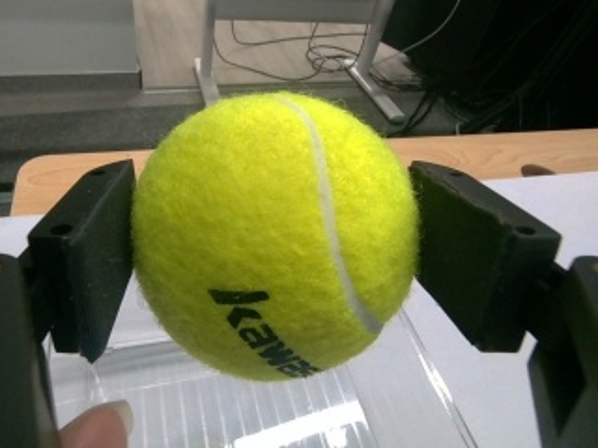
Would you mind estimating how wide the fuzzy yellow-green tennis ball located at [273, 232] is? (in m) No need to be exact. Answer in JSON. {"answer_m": 0.07}
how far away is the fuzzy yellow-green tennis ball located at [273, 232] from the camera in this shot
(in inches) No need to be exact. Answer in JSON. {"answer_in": 3}
